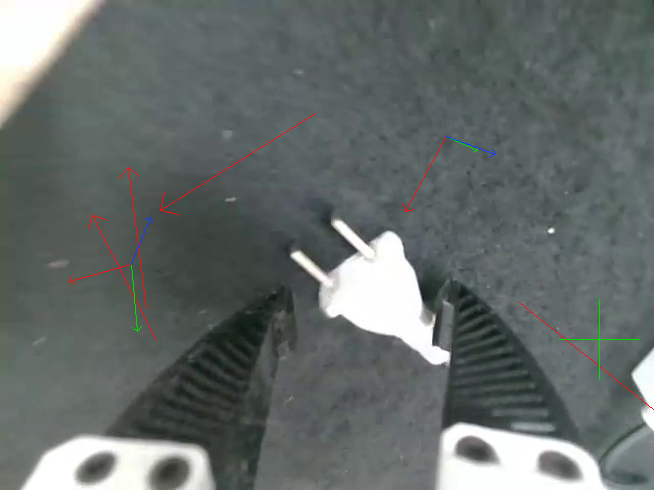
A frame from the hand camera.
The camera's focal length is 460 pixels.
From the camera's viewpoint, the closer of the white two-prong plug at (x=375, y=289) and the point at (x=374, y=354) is the white two-prong plug at (x=375, y=289).
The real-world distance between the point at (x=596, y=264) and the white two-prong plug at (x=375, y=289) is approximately seven centimetres.
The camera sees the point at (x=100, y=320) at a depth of thirteen centimetres.
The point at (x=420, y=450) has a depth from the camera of nineteen centimetres.
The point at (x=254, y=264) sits twelve centimetres from the camera.
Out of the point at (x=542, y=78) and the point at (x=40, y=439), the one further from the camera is the point at (x=40, y=439).
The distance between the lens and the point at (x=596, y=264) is thirteen centimetres.
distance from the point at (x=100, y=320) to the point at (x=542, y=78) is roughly thirteen centimetres
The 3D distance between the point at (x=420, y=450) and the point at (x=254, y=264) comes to eleven centimetres.
